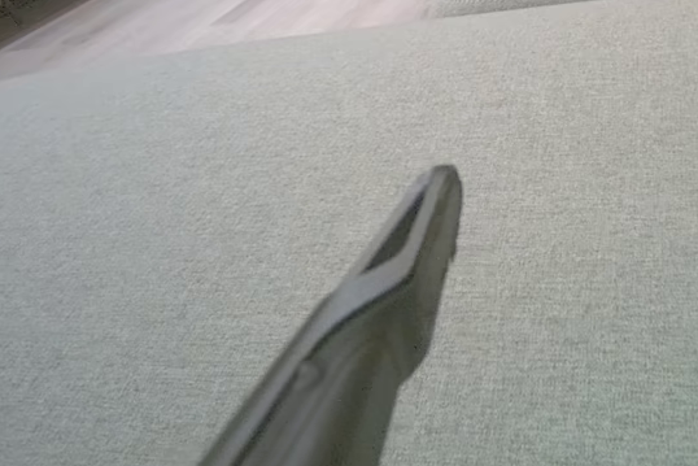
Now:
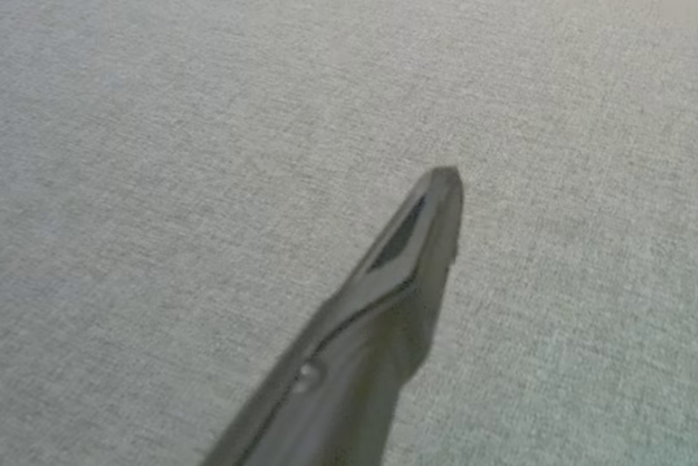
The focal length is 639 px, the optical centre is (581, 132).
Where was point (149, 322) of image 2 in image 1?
[278, 193]
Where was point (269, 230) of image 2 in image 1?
[330, 146]
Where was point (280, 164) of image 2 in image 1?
[326, 123]
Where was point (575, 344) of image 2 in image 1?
[509, 139]
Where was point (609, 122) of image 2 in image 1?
[513, 60]
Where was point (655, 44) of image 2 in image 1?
[537, 25]
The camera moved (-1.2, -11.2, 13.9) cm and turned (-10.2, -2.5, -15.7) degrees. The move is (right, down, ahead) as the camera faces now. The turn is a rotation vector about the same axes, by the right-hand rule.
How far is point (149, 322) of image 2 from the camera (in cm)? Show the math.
Same point in image 1: (278, 193)
Lens distortion: small
With the camera's turn undone = (278, 193) rotated by (10.2, 2.5, 15.7) degrees = (319, 0)
Disparity in y = 0 - 322 = -322 px
Pixels from centre = 0 - 132 = -132 px
Depth = (focal length * move down - pixels from centre * move ahead) / disparity = (639 * (-11.2) - (-132) * 13.9) / (-322) = (-7156.8 - (-1834.8)) / (-322) = -5322 / (-322) = 16.5 cm
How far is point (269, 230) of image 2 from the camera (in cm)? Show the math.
Same point in image 1: (330, 146)
Lens distortion: small
With the camera's turn undone = (330, 146) rotated by (10.2, 2.5, 15.7) degrees = (378, -32)
Disparity in y = -32 - 230 = -262 px
Pixels from centre = -32 - 132 = -164 px
Depth = (focal length * move down - pixels from centre * move ahead) / disparity = (639 * (-11.2) - (-164) * 13.9) / (-262) = (-7156.8 - (-2279.6)) / (-262) = -4877.2 / (-262) = 18.6 cm
